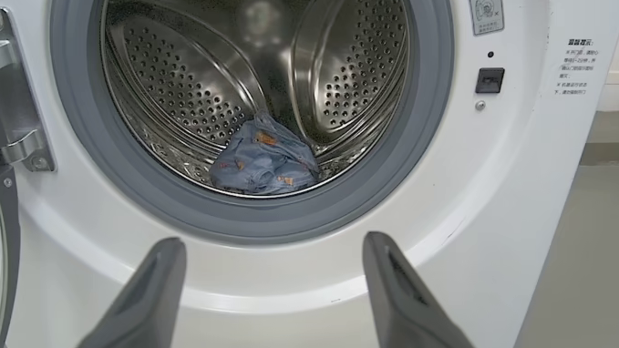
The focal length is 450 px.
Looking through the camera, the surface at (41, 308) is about 419 millimeters away.
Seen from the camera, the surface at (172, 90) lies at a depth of 673 millimeters.
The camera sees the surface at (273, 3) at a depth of 631 millimeters.
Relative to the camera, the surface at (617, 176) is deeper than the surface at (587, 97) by 828 millimeters.
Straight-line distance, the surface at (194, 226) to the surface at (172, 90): 331 millimeters.
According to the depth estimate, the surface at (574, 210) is 1019 millimeters from the camera.
